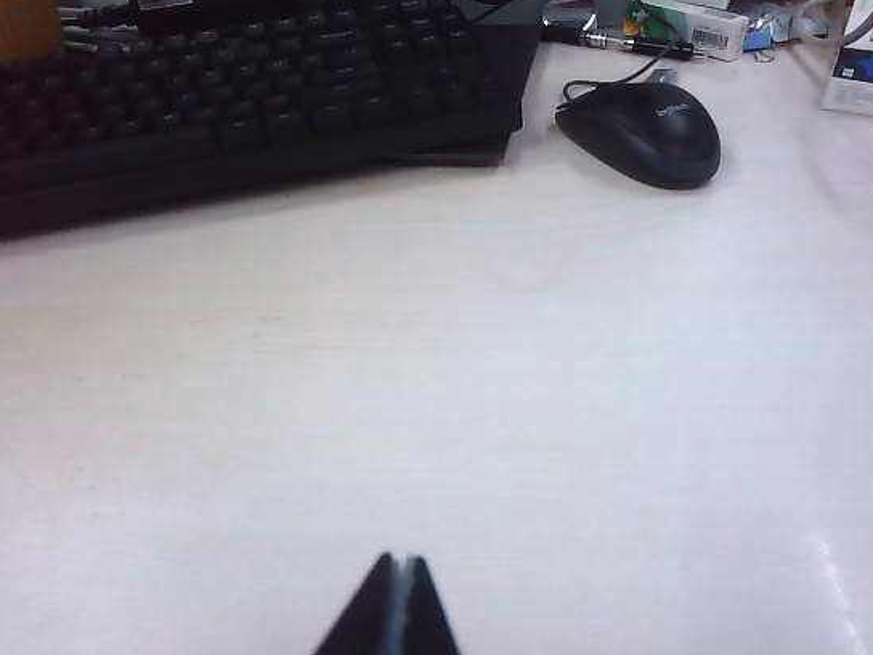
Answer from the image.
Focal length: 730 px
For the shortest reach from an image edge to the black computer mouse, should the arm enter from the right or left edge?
right
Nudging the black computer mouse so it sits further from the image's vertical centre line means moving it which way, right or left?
right
